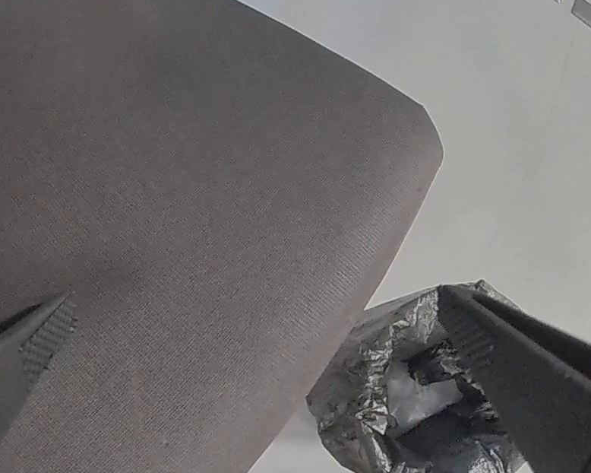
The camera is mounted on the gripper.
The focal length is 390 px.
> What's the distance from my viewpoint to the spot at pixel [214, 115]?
0.221 meters
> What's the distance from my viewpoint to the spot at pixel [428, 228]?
0.722 meters
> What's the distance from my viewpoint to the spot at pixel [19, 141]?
0.196 meters
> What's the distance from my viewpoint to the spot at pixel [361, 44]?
0.820 meters
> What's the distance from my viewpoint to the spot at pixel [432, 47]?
0.849 meters
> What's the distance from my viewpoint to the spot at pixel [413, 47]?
0.841 meters
